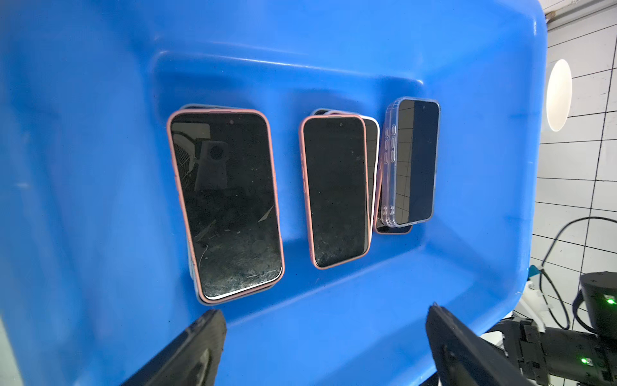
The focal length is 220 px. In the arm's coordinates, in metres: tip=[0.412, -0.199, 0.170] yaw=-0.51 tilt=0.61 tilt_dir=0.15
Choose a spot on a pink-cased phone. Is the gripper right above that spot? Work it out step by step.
Pink-cased phone: pixel (221, 111)
Where the gripper would land: (256, 243)
Gap right in the image ≈ -0.023 m
Gap up in the image ≈ 0.100 m
Image right, in the arm's axes = (cos(yaw), sin(yaw)) = (cos(-0.51), sin(-0.51)) = (0.873, -0.488)
Image up, in the arm's axes = (-sin(yaw), cos(yaw)) = (0.488, 0.873)
Move = gap right * image right + gap up * image up = -0.023 * (0.873, -0.488) + 0.100 * (0.488, 0.873) = (0.029, 0.099) m
Goal = tip + move = (0.412, -0.199) + (0.029, 0.099) = (0.441, -0.100) m
Length of the move = sqrt(0.029^2 + 0.099^2) = 0.103 m
Lined up (within 0.02 m)? 0.103 >= 0.02, so no
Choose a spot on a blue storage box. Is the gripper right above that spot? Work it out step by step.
Blue storage box: pixel (337, 62)
Where the gripper would land: (256, 243)
Gap right in the image ≈ 0.100 m
Gap up in the image ≈ 0.167 m
Image right, in the arm's axes = (cos(yaw), sin(yaw)) = (cos(-0.51), sin(-0.51)) = (0.873, -0.488)
Image up, in the arm's axes = (-sin(yaw), cos(yaw)) = (0.488, 0.873)
Move = gap right * image right + gap up * image up = 0.100 * (0.873, -0.488) + 0.167 * (0.488, 0.873) = (0.169, 0.097) m
Goal = tip + move = (0.412, -0.199) + (0.169, 0.097) = (0.581, -0.102) m
Length of the move = sqrt(0.169^2 + 0.097^2) = 0.195 m
Lined up (within 0.02 m)? 0.195 >= 0.02, so no
